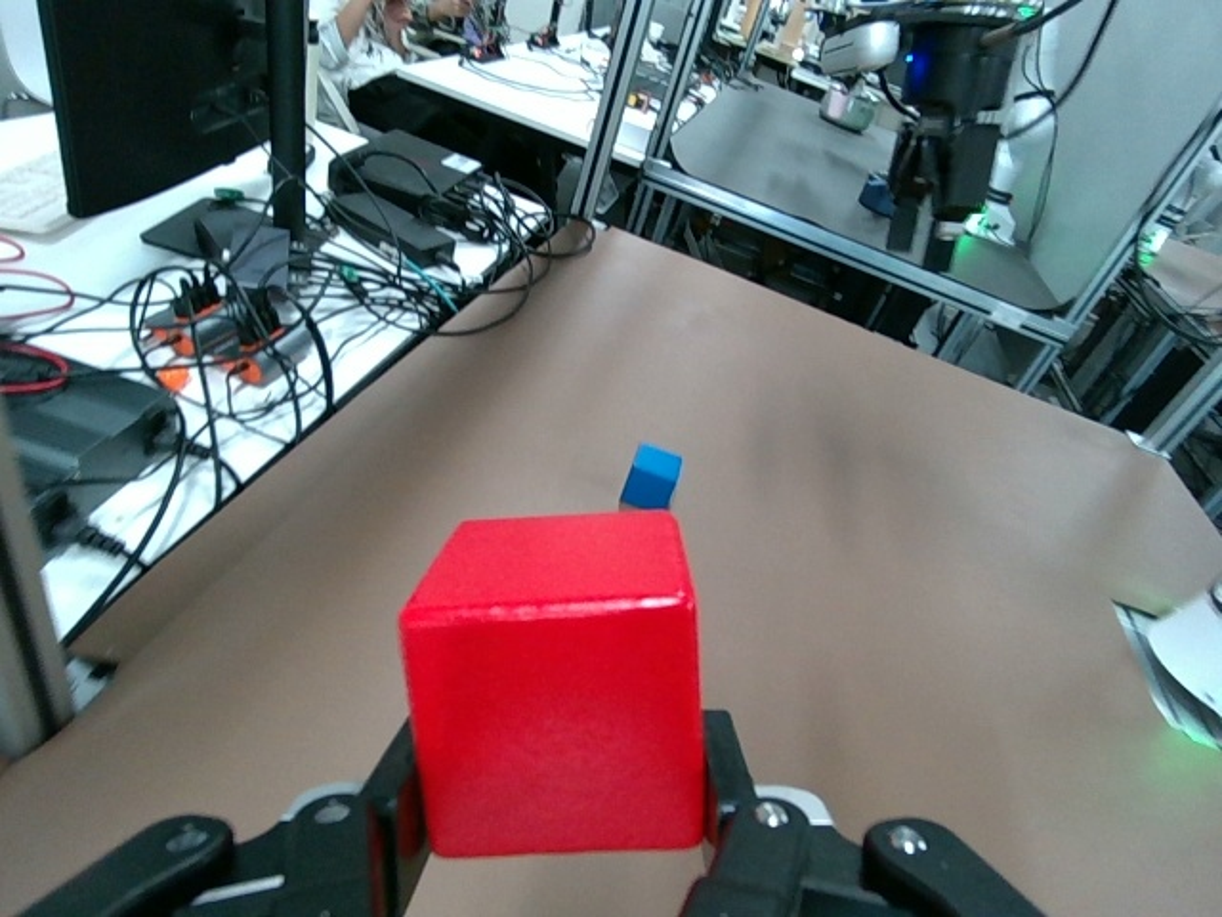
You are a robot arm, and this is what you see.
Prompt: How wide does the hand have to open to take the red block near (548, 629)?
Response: 4.9 cm.

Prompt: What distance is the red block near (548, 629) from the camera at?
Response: 12.1 cm.

